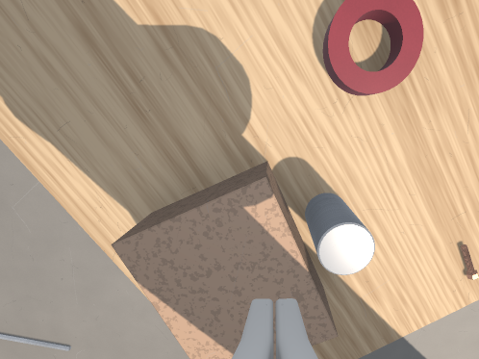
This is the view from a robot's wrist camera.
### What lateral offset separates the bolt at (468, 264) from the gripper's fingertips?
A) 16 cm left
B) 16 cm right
B)

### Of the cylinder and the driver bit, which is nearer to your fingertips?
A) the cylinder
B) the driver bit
A)

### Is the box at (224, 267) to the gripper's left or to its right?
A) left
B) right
A)

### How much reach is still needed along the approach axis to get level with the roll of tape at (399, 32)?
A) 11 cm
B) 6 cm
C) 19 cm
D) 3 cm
A)

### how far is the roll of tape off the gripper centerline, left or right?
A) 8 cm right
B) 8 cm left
A)

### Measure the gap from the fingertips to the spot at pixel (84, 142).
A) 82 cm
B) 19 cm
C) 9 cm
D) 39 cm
B)

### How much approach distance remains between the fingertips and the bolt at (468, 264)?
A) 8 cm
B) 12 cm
B)

